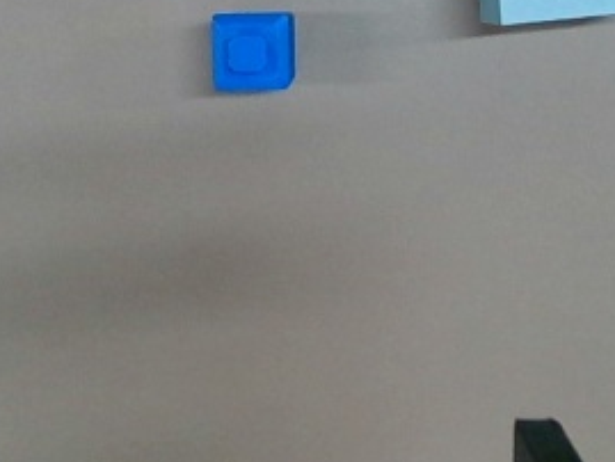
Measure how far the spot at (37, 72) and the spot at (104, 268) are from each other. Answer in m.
0.144 metres or so.

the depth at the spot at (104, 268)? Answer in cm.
Roughly 62.6 centimetres.

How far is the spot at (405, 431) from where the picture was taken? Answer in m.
0.647 metres, roughly.

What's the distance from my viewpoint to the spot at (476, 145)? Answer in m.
Around 0.595 metres.

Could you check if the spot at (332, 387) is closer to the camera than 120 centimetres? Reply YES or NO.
YES.

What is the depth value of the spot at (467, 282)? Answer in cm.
The spot at (467, 282) sits about 61.8 centimetres away.

